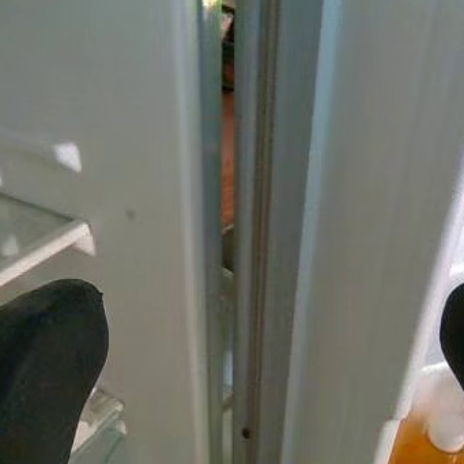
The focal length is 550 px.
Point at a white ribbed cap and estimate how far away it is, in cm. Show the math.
Location: (446, 430)
Endpoints: (448, 414), (448, 452)
Apparent size = 452 − 414 = 38 px
Physical size ≈ 2.9 cm
Distance from the camera = focal length × physical size ÷ apparent size = 550 × 2.9 ÷ 38 = 42.0 cm
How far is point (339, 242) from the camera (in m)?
0.281
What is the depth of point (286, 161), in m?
0.274
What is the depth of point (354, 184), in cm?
25.8
